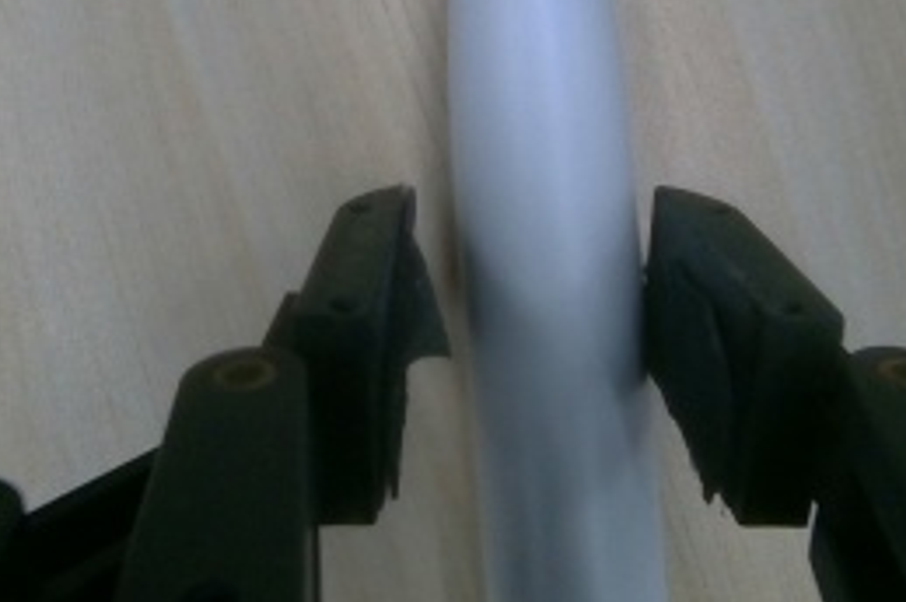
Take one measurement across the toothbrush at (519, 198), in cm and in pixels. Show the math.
Real size ≈ 2.1 cm
Opposite edges: (455, 204), (629, 190)
Size in pixels = √((629 - 455)² + (204 - 190)²) = 175 px
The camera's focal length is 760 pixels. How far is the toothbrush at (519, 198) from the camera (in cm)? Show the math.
Depth = focal length · real size / size in pixels = 760 · 2.1 / 175 = 9.1 cm
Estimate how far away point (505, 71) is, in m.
0.089
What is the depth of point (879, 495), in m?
0.058
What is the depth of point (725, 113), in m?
0.124
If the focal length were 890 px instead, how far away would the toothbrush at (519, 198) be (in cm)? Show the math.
Depth = focal length · real size / size in pixels = 890 · 2.1 / 175 = 10.7 cm
